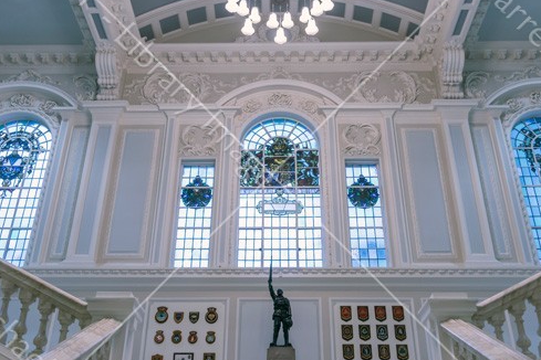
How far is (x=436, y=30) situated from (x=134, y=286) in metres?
6.27

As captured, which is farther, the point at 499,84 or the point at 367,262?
the point at 499,84

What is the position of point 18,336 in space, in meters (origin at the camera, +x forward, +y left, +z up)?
(4.80, 1.94, -1.21)

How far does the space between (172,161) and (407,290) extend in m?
4.03

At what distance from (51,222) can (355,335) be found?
4.65 metres

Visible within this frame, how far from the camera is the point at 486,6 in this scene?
9525 mm

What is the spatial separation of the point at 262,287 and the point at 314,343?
1.02 meters

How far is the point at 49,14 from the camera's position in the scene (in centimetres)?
1011

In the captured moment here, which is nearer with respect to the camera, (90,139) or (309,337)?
(309,337)

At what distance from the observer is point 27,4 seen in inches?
393

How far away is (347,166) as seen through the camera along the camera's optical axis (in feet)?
32.1

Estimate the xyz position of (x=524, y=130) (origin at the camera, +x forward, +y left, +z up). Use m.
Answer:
(10.10, -4.14, 0.80)

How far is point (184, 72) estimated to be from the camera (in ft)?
34.9

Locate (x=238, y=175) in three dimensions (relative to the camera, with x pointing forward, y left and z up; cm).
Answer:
(962, 50, 8)

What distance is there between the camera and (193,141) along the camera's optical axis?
9.92 metres

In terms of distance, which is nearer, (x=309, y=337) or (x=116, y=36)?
(x=309, y=337)

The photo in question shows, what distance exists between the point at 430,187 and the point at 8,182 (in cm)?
649

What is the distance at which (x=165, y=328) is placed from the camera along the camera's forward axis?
808cm

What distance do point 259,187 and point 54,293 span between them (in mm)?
5005

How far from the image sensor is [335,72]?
1058cm

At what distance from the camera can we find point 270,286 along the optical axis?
755 centimetres
